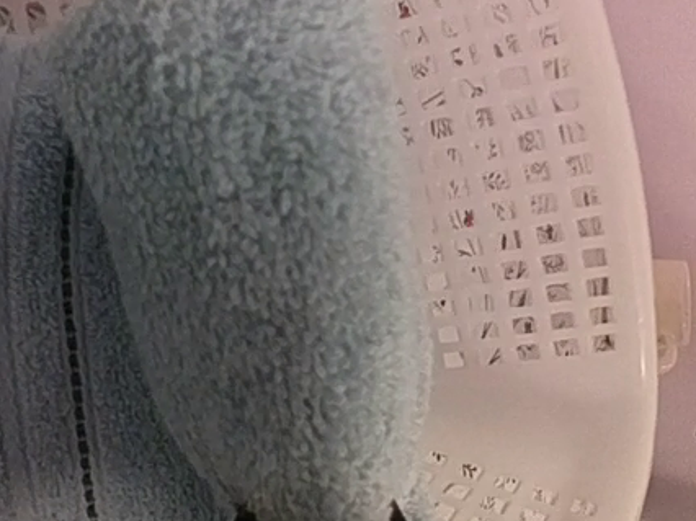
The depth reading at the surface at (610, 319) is 17.3 cm.
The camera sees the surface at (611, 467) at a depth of 16.8 cm.
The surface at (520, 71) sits 16.0 cm from the camera.
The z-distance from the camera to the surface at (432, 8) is 16.2 cm.
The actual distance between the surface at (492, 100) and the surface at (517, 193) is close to 3.1 cm.
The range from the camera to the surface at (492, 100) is 16.6 cm.
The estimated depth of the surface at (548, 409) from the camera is 18.9 cm.
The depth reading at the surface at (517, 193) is 17.3 cm.
